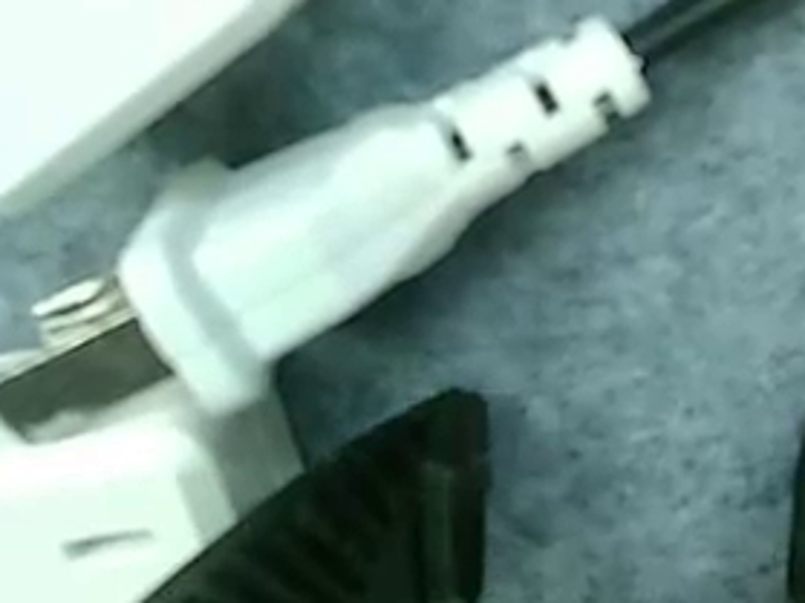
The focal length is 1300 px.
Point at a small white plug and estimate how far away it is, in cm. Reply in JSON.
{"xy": [246, 263], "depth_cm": 9.0}
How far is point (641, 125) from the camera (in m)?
0.106
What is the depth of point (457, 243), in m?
0.110
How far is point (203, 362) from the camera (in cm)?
8.9
